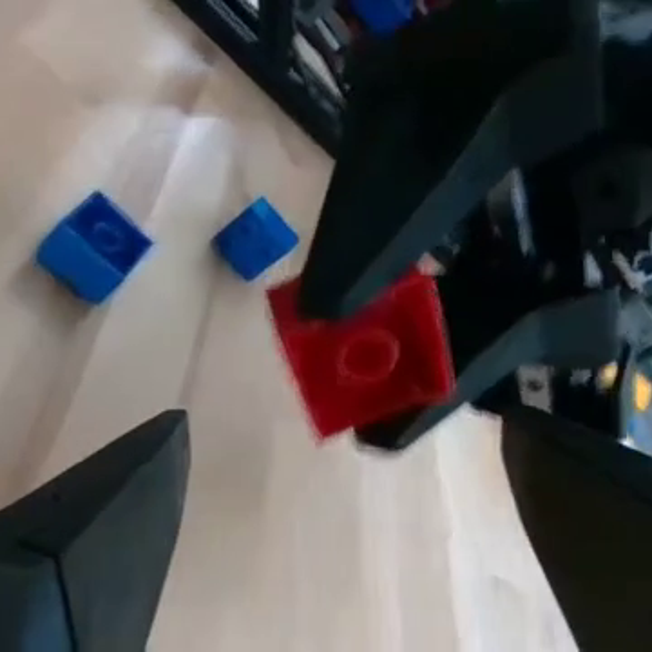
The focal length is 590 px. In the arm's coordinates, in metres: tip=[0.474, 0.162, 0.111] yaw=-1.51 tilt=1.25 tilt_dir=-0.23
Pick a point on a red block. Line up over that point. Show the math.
Red block: pixel (364, 354)
Spot straight below the gripper: (55, 598)
Error right in the picture ≈ 0.004 m
Error up in the picture ≈ 0.018 m
Picture right, in the arm's axes = (cos(yaw), sin(yaw)) = (cos(-1.51), sin(-1.51)) = (0.061, -0.998)
Picture up, in the arm's axes = (-sin(yaw), cos(yaw)) = (0.998, 0.061)
Move = error right × picture right + error up × picture up = 0.004 × (0.061, -0.998) + 0.018 × (0.998, 0.061) = (0.018, -0.003) m
Goal = tip + move = (0.474, 0.162) + (0.018, -0.003) = (0.492, 0.159) m
Length of the move = √(0.018² + (-0.003)²) = 0.018 m
Already lined up (within 0.02 m)? 0.018 < 0.02, so yes
